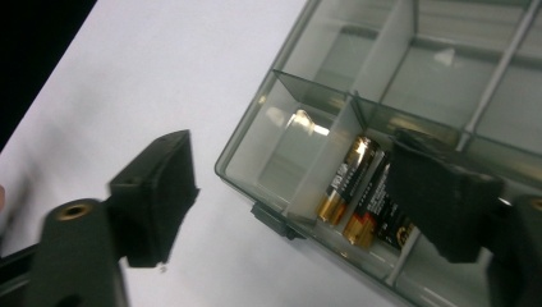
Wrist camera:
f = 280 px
[request] distance the box at column 307, row 96 and the spot at column 131, row 165
[reply] 11.1 cm
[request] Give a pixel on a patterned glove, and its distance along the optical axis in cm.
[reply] This image doesn't seem to have a patterned glove in it.
